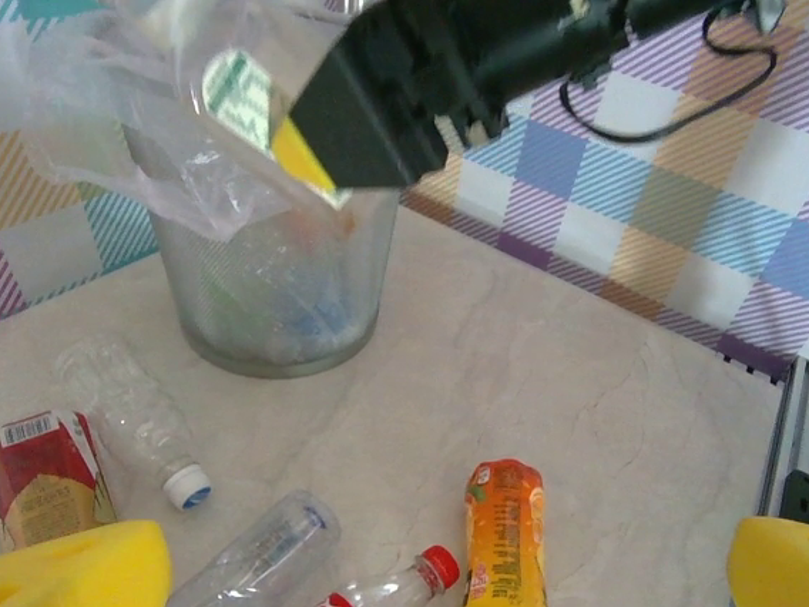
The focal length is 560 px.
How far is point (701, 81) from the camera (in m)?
0.62
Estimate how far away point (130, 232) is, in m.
0.66
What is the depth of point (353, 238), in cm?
47.6
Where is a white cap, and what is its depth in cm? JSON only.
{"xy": [187, 486], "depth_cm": 42.2}
